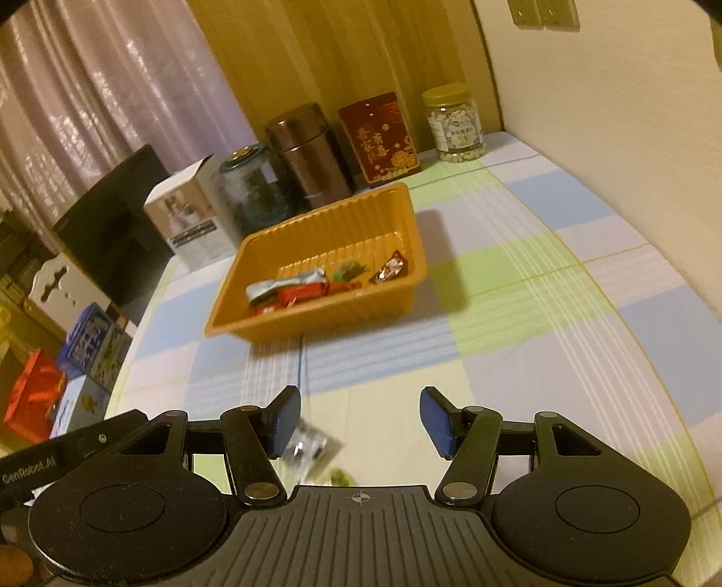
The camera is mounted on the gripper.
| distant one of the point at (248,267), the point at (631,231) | point at (248,267) |
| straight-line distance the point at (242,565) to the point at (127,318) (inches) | 47.9 |
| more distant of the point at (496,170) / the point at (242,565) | point at (496,170) |
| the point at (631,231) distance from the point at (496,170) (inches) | 10.6 |
